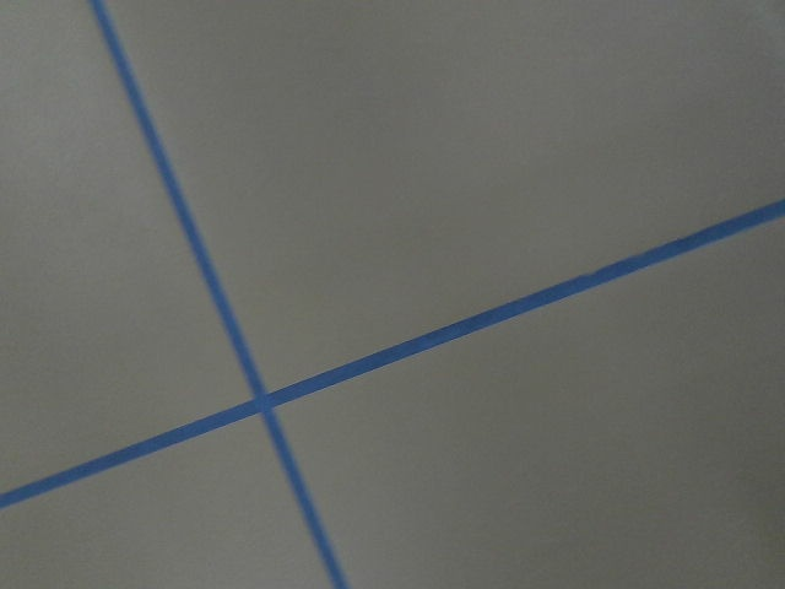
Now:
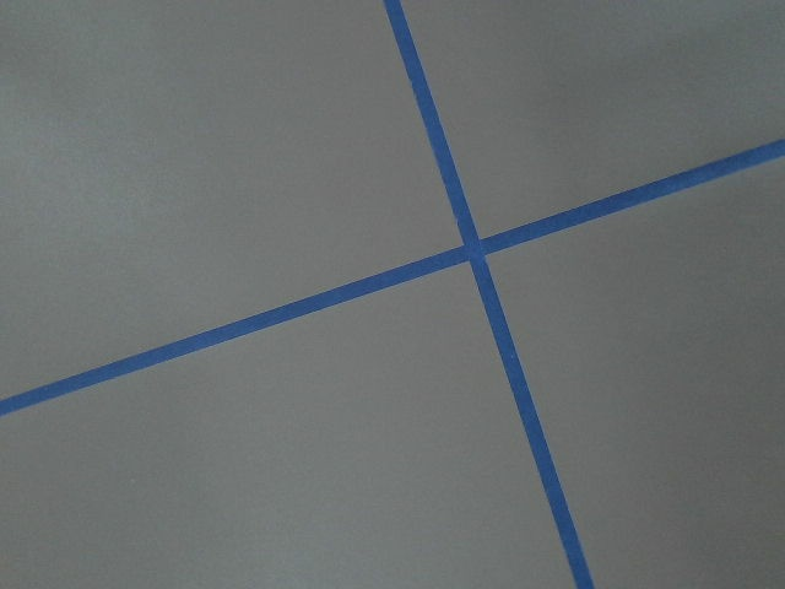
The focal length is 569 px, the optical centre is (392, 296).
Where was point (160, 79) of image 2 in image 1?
[14, 224]
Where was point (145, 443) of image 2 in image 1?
[25, 557]
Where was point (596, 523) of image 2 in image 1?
out of view
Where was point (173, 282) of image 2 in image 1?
[39, 412]
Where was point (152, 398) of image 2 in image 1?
[29, 516]
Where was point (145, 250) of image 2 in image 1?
[12, 383]
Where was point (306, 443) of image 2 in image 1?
[165, 555]
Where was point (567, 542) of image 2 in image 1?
out of view
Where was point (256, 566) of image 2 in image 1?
out of view
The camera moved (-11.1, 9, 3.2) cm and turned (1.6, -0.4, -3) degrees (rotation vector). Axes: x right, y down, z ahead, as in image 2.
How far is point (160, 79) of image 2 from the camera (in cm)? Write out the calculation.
Match in image 1: (14, 224)
Lens distortion: small
With the camera's turn undone = (14, 224) rotated by (-1.6, 0.4, 3) degrees = (25, 221)
Disparity in y = 221 - 79 = 142 px
Pixels from centre = 221 - 296 = -75 px
Depth = (focal length * move down - pixels from centre * move ahead) / disparity = (569 * 9 - (-75) * 3.2) / 142 = (5121 - (-240)) / 142 = 5361 / 142 = 37.8 cm
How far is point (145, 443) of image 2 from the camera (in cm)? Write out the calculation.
Match in image 1: (25, 557)
Lens distortion: small
With the camera's turn undone = (25, 557) rotated by (-1.6, 0.4, 3) degrees = (12, 555)
Disparity in x = 12 - 145 = -133 px
Pixels from centre = 12 - 392 = -380 px
Depth = (focal length * move right - pixels from centre * move ahead) / disparity = (569 * (-11.1) - (-380) * 3.2) / (-133) = (-6315.9 - (-1216)) / (-133) = -5099.9 / (-133) = 38.3 cm
